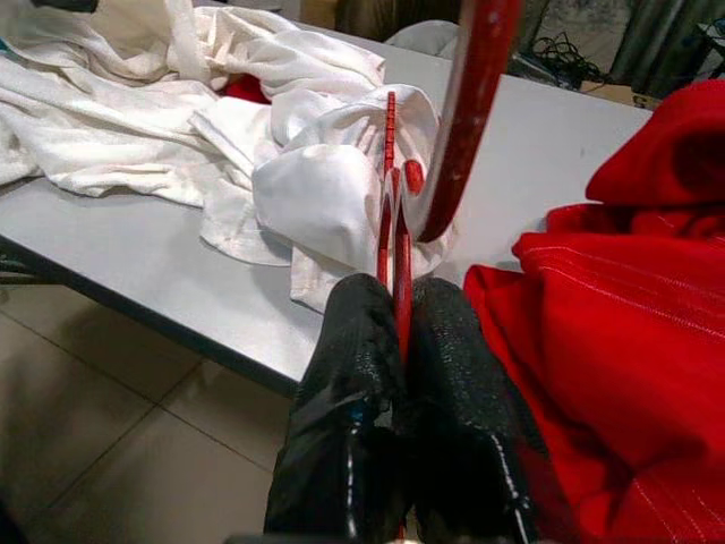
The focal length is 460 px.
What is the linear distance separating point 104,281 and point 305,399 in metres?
0.222

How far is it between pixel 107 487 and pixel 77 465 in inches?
3.04

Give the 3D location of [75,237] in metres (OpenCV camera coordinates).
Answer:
(-0.166, -0.015, 0.267)

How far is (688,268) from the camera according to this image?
6.87 inches

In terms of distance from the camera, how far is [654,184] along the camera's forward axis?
0.769 ft

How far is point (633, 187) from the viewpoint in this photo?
0.242m

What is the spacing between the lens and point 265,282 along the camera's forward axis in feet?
0.855

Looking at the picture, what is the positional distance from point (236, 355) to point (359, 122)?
0.131 meters

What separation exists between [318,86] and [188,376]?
863 millimetres

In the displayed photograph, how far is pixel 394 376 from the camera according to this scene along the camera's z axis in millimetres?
62

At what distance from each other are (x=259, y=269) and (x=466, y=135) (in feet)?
0.750

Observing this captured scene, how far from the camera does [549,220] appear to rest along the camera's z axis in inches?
12.39

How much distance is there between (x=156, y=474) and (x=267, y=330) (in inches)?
31.83

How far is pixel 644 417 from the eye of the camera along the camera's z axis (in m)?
0.160

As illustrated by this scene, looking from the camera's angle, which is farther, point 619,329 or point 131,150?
point 131,150

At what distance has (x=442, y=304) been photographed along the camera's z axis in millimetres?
78

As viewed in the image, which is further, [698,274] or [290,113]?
[290,113]

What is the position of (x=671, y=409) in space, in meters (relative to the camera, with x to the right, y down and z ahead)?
(0.105, 0.049, 0.154)

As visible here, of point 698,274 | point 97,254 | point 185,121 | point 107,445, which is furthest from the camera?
point 107,445

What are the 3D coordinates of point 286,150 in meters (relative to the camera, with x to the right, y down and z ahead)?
(-0.043, -0.066, 0.266)

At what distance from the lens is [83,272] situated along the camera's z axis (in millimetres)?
246

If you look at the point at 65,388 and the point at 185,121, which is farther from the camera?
the point at 65,388

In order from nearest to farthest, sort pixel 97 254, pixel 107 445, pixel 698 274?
pixel 698 274 < pixel 97 254 < pixel 107 445
